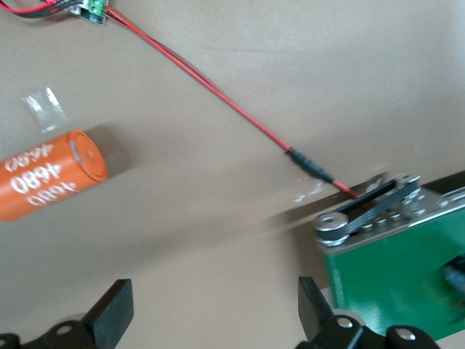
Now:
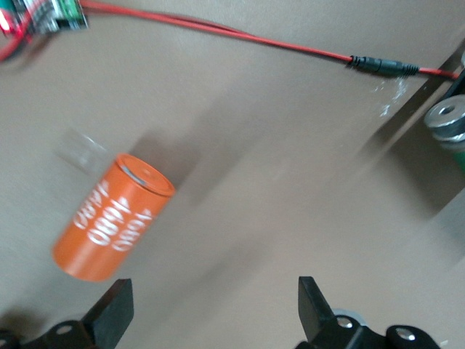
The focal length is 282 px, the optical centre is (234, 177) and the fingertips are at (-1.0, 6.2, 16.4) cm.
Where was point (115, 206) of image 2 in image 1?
[47, 168]
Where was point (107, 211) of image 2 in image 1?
[39, 168]
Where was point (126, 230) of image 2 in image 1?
[46, 190]
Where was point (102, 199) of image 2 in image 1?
[39, 157]
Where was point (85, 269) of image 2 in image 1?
out of view
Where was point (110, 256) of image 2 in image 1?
[20, 204]
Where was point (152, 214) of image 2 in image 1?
[76, 188]
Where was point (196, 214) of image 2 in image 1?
[115, 204]
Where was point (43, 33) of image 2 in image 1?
[65, 10]
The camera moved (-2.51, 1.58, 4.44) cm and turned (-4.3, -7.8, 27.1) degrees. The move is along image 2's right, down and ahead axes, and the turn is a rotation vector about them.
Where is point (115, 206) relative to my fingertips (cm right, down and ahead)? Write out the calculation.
Same point in image 1: (47, 168)
Lens distortion: small, but the point shifts too little to triangulate reliably
Depth by eye ≈ 17.6 cm
Right of the camera = (x − centre x) × depth ÷ focal length = (115 − 234) × 17.6 ÷ 282 = -7.4 cm
Down from the camera = (y − centre y) × depth ÷ focal length = (206 − 177) × 17.6 ÷ 282 = 1.8 cm
From the fingertips = (right, down, depth) − fingertips = (-7.4, 1.8, 17.6) − (-1.0, 6.2, 16.4) = (-6.4, -4.4, 1.2) cm
Would the fingertips close on that exact spot? no
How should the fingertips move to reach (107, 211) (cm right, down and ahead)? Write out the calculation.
Same point in image 1: (39, 168)
Lens distortion: small, but the point shifts too little to triangulate reliably
Depth by eye ≈ 17.6 cm
Right of the camera = (x − centre x) × depth ÷ focal length = (107 − 234) × 17.6 ÷ 282 = -7.9 cm
Down from the camera = (y − centre y) × depth ÷ focal length = (211 − 177) × 17.6 ÷ 282 = 2.1 cm
From the fingertips = (right, down, depth) − fingertips = (-7.9, 2.1, 17.6) − (-1.0, 6.2, 16.4) = (-6.9, -4.1, 1.2) cm
Would the fingertips close on that exact spot? no
